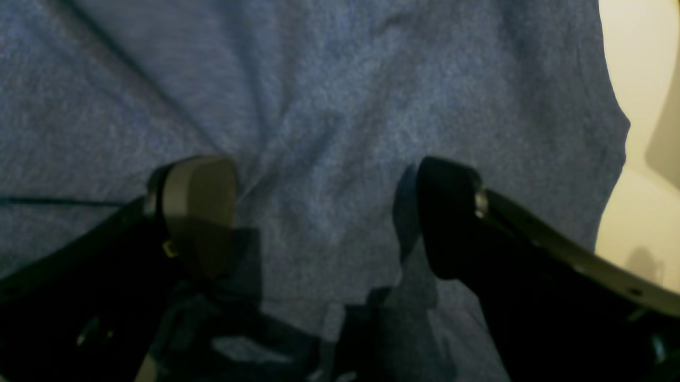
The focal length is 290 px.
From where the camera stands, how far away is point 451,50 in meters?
0.108

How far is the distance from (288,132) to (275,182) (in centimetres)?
1.7

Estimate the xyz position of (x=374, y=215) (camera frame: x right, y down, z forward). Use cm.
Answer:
(1.2, 0.8, 10.2)

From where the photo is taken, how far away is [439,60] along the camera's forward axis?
0.107 meters

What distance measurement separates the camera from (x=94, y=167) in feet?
0.275

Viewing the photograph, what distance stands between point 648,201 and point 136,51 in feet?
1.060

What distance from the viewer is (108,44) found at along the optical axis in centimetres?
8.5

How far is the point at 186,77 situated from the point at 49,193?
51 millimetres

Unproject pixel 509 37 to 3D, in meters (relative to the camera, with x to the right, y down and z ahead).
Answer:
(0.066, -0.060, 0.114)

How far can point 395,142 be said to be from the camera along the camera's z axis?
10.4 centimetres

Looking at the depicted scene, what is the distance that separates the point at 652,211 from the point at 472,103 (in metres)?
0.221

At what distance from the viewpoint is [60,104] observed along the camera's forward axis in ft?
0.267

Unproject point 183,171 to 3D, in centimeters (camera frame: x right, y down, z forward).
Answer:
(-3.6, -0.5, 6.8)

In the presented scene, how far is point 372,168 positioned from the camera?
10.2cm

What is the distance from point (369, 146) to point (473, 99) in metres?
0.046

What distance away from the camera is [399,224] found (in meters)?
0.105

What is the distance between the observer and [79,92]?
82mm

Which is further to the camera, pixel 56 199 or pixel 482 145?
pixel 482 145
